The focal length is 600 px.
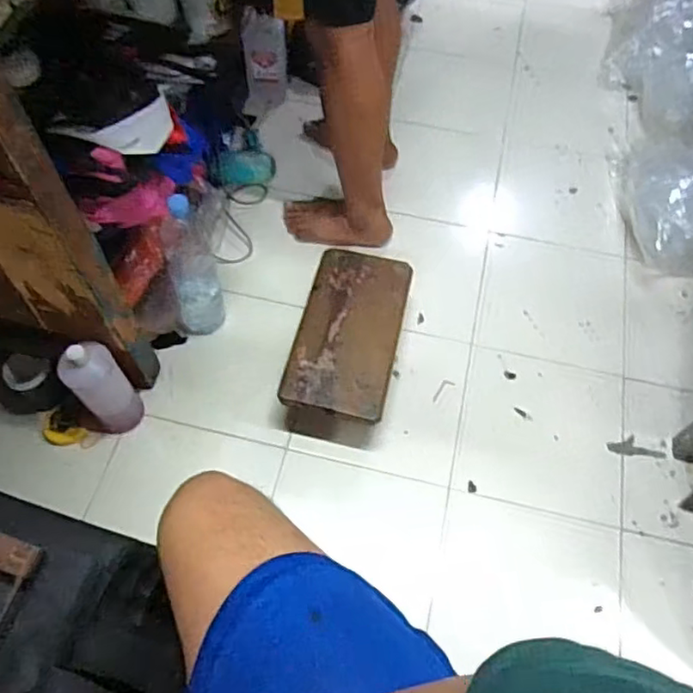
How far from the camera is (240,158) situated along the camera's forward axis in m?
1.377

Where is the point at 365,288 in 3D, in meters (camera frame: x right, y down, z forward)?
(0.037, -0.110, 1.143)

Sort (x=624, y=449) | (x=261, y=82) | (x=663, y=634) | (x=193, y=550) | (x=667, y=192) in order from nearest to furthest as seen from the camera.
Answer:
(x=193, y=550) < (x=663, y=634) < (x=624, y=449) < (x=667, y=192) < (x=261, y=82)

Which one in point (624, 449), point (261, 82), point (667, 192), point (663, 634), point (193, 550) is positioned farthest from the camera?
point (261, 82)

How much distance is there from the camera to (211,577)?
19.45 inches

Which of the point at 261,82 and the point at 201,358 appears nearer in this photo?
the point at 201,358

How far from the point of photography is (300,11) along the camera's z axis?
95.9 centimetres

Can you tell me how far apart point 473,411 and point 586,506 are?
0.259m

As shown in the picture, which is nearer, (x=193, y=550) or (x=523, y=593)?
(x=193, y=550)

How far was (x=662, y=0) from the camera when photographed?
176.5cm

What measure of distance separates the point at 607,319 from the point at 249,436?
791 mm

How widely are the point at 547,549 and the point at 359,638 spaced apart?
66.7cm

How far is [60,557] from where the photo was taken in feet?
1.650

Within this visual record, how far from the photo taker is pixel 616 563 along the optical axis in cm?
103.3

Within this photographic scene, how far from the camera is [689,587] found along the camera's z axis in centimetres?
101.1

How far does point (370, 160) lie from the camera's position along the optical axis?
3.894ft

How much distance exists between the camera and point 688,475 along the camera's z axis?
1105 mm

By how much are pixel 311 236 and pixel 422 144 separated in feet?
2.005

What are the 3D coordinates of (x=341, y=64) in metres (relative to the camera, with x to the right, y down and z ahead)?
(-0.008, -0.494, 1.054)

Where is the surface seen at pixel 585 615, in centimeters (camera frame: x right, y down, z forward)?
(39.2, 43.9, 98.6)

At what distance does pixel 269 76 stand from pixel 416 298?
71.9 centimetres

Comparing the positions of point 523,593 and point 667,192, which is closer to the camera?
point 523,593

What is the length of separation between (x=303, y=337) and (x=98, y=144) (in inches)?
18.29
